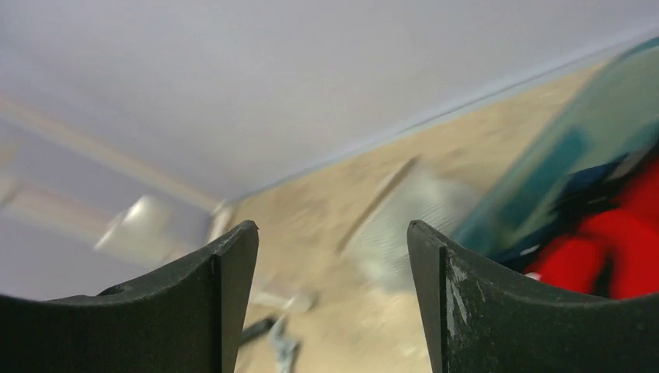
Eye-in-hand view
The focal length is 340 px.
From the camera's viewpoint, the closer of point (x=45, y=17) and point (x=87, y=293) is point (x=45, y=17).
Comparing how far point (x=432, y=241) and point (x=149, y=299) are from the camera, the nearer is point (x=149, y=299).
Taking depth into account, point (x=45, y=17) and point (x=87, y=293) are 53.4 centimetres apart.
Relative to the camera, point (x=614, y=99) sits at a depth of 33.5 centimetres.
The camera is separated from point (x=477, y=20) by 44.1 centimetres.
The 3D distance between point (x=477, y=20) and point (x=614, y=99) comes to 19.4 centimetres.
Measured from the camera, point (x=151, y=203) is 38.2 centimetres away.
